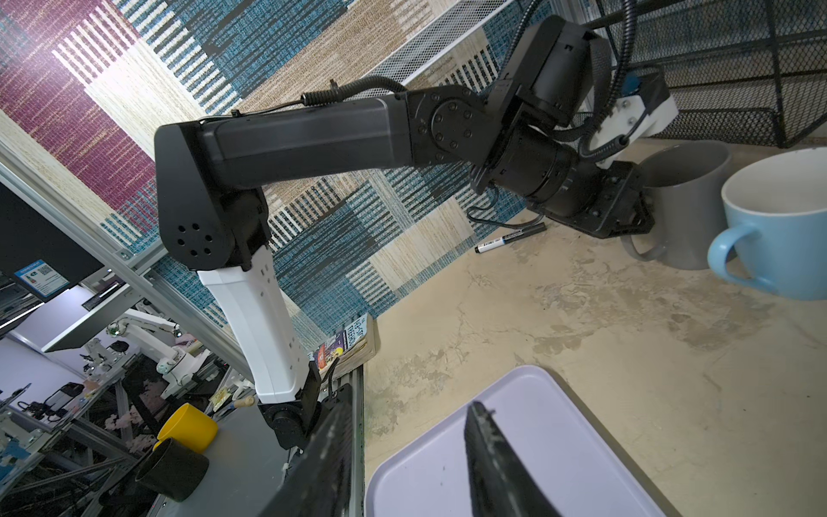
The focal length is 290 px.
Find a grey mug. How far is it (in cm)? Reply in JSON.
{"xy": [685, 201], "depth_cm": 29.5}
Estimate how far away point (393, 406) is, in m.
0.462
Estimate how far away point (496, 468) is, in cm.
6.6
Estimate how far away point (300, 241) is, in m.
0.680
